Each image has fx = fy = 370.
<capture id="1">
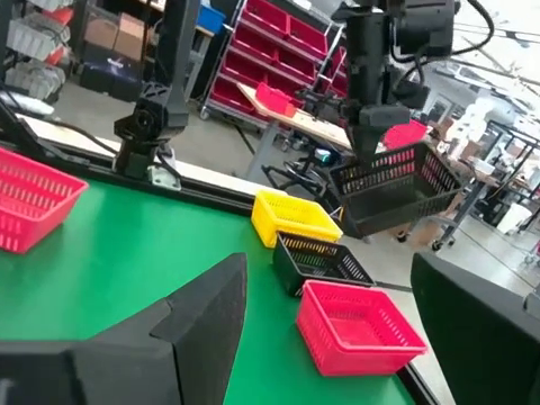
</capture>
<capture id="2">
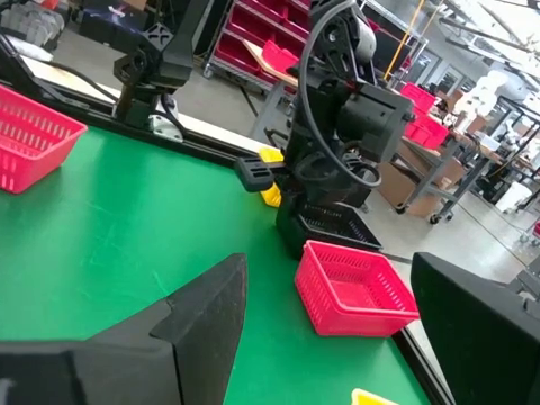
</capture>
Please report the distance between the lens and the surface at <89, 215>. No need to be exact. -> 0.4 meters
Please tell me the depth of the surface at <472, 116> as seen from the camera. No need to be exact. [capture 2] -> 3.1 meters
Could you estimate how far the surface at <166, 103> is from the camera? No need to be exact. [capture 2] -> 0.6 meters
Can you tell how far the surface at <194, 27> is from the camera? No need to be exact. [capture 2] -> 0.5 meters
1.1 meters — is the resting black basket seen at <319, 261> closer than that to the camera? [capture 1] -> yep
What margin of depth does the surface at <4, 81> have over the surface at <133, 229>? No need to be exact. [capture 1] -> 1.7 meters
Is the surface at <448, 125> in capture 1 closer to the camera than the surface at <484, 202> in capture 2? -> yep
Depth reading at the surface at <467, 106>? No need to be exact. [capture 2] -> 3.1 meters
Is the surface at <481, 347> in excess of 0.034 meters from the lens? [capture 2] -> yep
